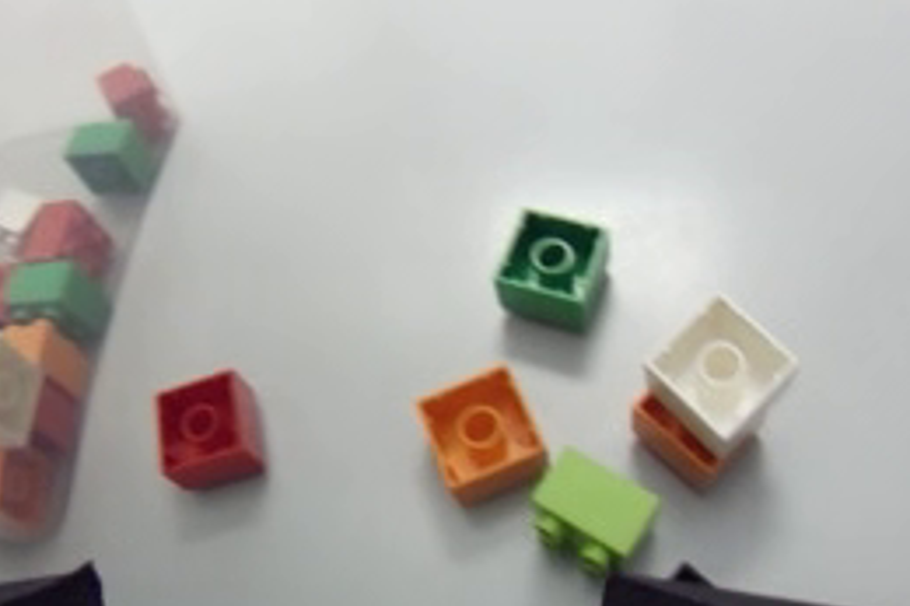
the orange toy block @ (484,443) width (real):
0.033 m
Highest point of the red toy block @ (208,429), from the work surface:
0.023 m
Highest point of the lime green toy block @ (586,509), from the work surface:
0.031 m
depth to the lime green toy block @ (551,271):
0.253 m
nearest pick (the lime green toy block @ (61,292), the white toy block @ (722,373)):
the white toy block
